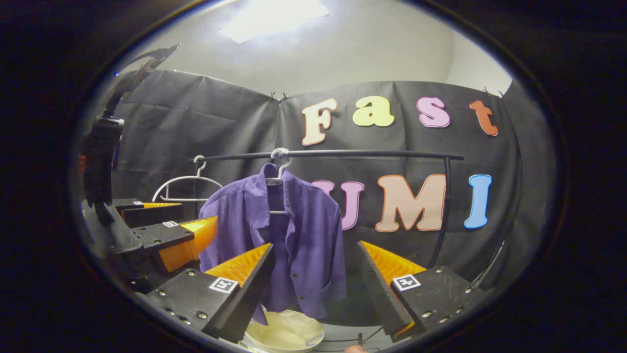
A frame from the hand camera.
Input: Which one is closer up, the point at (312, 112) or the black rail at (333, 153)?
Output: the black rail at (333, 153)
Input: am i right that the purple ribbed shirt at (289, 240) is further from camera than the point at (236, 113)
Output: no
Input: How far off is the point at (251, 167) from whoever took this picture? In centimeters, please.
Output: roughly 89.5 cm
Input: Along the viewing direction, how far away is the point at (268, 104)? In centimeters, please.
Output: roughly 110.8 cm
